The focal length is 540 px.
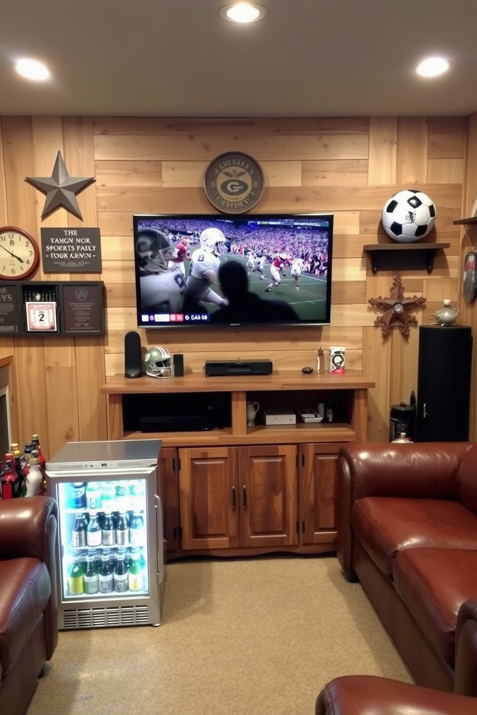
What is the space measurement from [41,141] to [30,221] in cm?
48

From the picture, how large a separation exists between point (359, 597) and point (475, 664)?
132 centimetres

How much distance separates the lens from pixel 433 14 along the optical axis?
2098mm

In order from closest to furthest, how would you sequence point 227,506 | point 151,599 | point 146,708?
point 146,708 < point 151,599 < point 227,506

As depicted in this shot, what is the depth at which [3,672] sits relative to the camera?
1.67 meters

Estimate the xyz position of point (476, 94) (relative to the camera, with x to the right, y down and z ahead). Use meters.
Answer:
(1.31, -1.45, 2.98)

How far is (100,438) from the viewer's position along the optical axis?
139 inches

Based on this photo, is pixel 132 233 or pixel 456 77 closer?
pixel 456 77

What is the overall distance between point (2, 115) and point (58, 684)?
9.97 feet

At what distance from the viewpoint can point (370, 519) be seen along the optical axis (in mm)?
2438

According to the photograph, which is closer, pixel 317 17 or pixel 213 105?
pixel 317 17

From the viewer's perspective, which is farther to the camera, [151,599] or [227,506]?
[227,506]

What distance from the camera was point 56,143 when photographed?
3.28 meters

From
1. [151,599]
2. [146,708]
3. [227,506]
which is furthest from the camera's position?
[227,506]

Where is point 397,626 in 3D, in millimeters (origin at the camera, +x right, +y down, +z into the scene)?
(646, 1092, 2191)

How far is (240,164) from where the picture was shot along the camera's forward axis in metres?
3.33

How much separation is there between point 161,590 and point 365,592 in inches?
40.2

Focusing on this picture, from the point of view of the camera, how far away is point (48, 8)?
79.3 inches

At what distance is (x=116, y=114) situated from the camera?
10.6ft

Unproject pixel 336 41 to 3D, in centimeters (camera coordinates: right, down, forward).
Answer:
(42, -135, 232)

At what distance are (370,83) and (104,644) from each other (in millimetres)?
3000

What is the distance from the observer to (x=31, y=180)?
3283 millimetres

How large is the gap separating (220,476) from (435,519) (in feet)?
3.86
